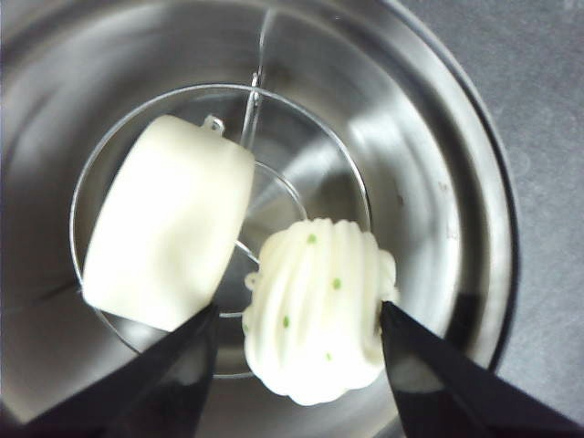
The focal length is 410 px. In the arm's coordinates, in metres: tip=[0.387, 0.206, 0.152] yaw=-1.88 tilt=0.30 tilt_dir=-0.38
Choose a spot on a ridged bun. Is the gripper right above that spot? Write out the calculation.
Ridged bun: at (300, 315)
Spot straight below the gripper: (302, 315)
Gap right in the image: about -0.001 m
Gap up in the image: about -0.001 m
Image right, in the arm's axes = (cos(yaw), sin(yaw)) = (cos(-1.88), sin(-1.88)) = (-0.304, -0.953)
Image up, in the arm's axes = (-sin(yaw), cos(yaw)) = (0.953, -0.304)
Move = gap right * image right + gap up * image up = -0.001 * (-0.304, -0.953) + (-0.001) * (0.953, -0.304) = (-0.001, 0.001) m
Target = tip + move = (0.387, 0.206) + (-0.001, 0.001) = (0.386, 0.207) m
Length of the move = sqrt((-0.001)^2 + 0.001^2) = 0.001 m
Lined up (within 0.02 m)? 0.001 < 0.02, so yes
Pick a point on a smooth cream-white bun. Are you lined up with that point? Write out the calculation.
Smooth cream-white bun: at (169, 224)
Spot straight below the gripper: (302, 315)
Gap right in the image: about -0.037 m
Gap up in the image: about 0.027 m
Image right, in the arm's axes = (cos(yaw), sin(yaw)) = (cos(-1.88), sin(-1.88)) = (-0.304, -0.953)
Image up, in the arm's axes = (-sin(yaw), cos(yaw)) = (0.953, -0.304)
Move = gap right * image right + gap up * image up = -0.037 * (-0.304, -0.953) + 0.027 * (0.953, -0.304) = (0.037, 0.027) m
Target = tip + move = (0.387, 0.206) + (0.037, 0.027) = (0.424, 0.233) m
Length of the move = sqrt(0.037^2 + 0.027^2) = 0.046 m
Lined up (within 0.02 m)? 0.046 >= 0.02, so no
